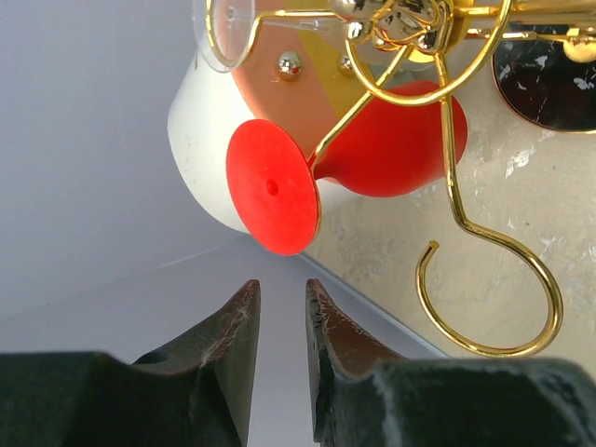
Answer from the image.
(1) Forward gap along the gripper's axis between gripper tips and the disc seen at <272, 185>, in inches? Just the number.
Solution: 2.6
